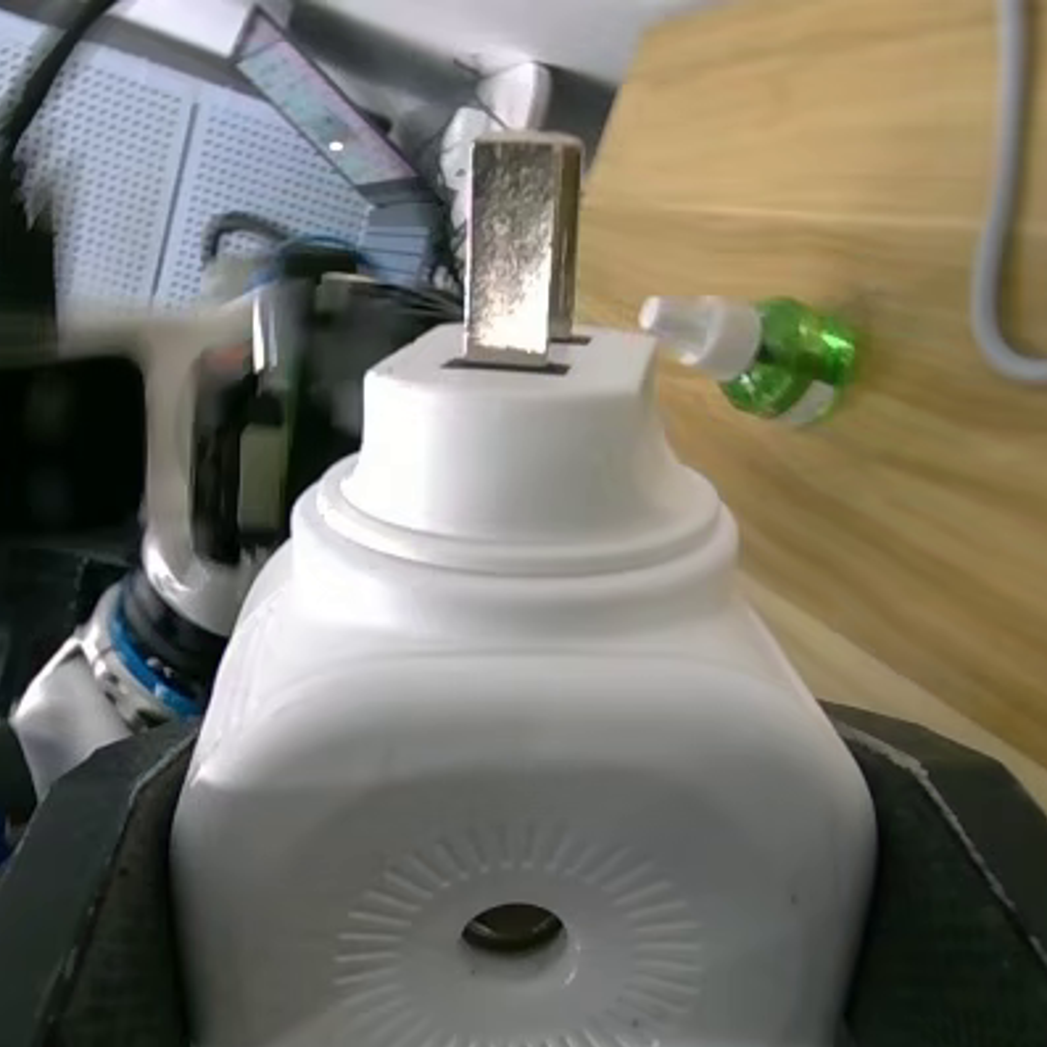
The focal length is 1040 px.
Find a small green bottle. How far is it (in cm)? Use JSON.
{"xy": [784, 357], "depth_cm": 37.1}
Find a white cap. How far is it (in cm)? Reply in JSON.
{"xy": [713, 330], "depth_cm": 36.4}
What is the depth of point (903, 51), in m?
0.384
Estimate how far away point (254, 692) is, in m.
0.077
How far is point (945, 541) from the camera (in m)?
0.323
